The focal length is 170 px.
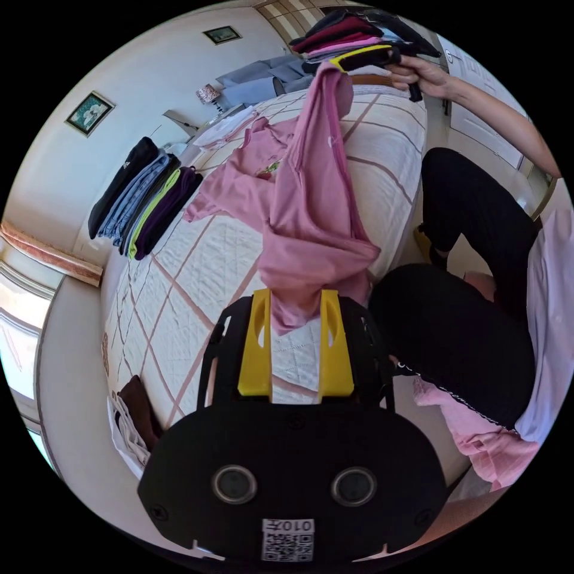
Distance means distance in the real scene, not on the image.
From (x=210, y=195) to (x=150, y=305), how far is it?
331mm

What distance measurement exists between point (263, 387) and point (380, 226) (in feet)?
0.817

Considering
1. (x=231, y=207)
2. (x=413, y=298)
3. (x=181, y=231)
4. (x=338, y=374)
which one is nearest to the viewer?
(x=338, y=374)

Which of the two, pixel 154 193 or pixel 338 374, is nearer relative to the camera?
pixel 338 374

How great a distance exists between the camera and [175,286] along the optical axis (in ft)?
1.038

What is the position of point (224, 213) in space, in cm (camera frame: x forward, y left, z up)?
(31.0, 13.4, 16.4)

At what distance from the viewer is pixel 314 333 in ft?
0.637

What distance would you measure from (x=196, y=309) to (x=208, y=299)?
0.034m

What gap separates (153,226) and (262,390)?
63.8cm

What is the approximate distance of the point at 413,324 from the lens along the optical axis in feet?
0.548

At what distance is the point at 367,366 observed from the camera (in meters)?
0.068

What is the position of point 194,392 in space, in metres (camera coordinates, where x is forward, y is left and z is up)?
(0.221, 0.157, -0.164)

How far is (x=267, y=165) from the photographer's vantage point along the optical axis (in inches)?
11.72

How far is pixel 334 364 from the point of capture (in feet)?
0.231

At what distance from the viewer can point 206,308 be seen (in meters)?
0.253

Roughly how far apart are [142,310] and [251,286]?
419 mm

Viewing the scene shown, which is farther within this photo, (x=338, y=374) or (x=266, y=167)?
(x=266, y=167)

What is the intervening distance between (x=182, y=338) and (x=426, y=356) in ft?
1.236

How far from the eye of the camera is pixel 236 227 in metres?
0.279

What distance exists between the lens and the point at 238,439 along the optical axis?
0.040m

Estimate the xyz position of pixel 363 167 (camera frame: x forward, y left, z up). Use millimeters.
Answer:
(214, -124, 206)

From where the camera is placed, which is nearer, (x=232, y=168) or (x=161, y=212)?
(x=232, y=168)

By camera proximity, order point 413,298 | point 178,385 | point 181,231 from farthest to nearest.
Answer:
1. point 181,231
2. point 178,385
3. point 413,298
